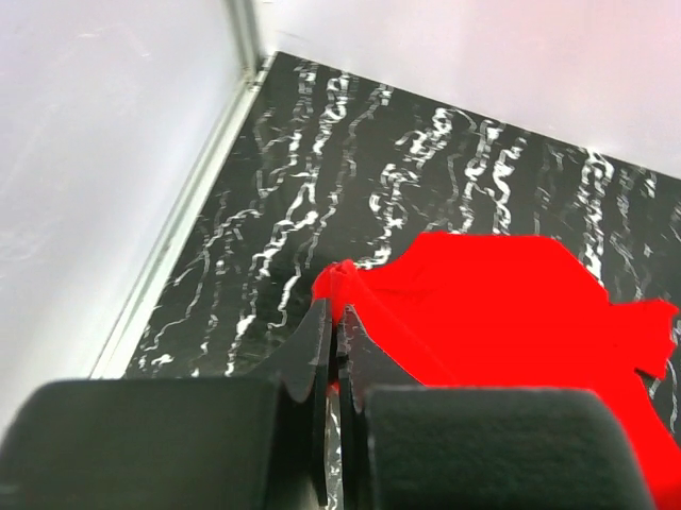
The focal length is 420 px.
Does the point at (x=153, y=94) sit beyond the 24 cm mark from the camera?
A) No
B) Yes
B)
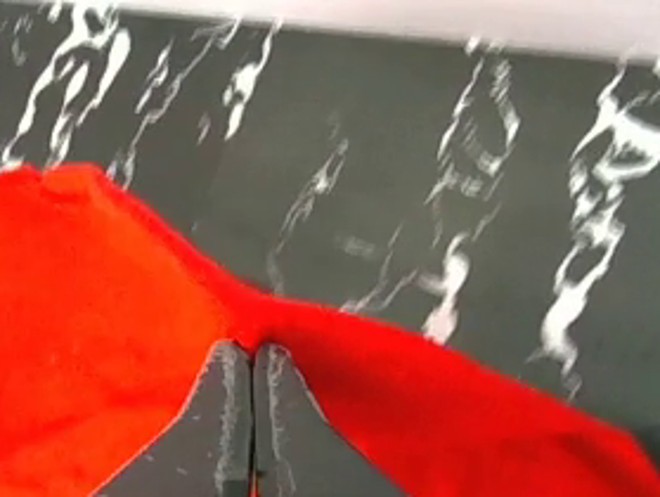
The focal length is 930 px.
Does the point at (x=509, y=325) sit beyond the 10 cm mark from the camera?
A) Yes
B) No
A)
